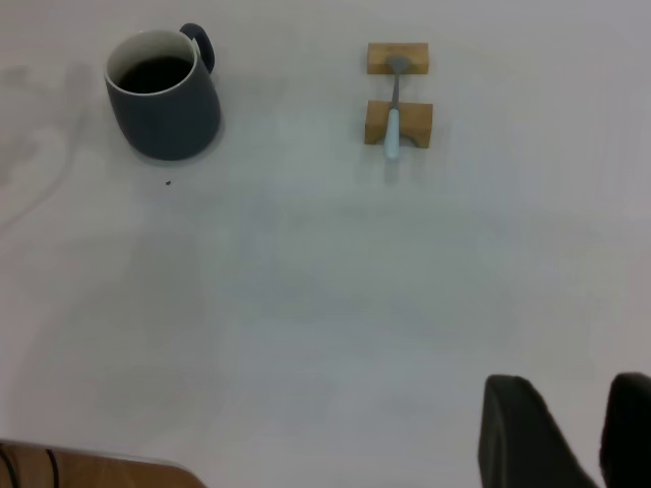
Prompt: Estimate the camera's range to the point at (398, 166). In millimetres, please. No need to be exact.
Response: Roughly 582 mm.

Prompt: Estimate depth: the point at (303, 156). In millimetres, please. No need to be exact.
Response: It's about 589 mm away.

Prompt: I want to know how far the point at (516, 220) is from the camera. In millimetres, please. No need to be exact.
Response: The depth is 552 mm.

